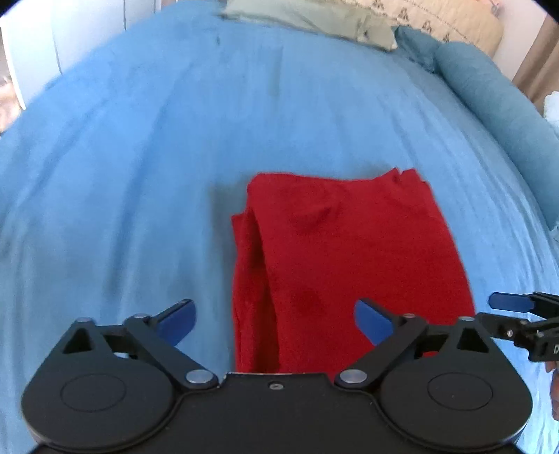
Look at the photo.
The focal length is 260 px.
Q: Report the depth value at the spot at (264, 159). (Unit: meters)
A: 0.270 m
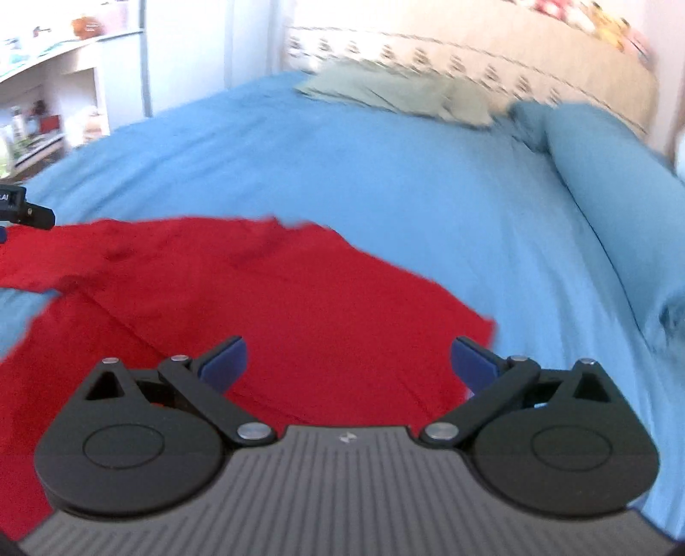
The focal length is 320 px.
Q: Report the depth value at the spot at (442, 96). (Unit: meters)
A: 0.828 m
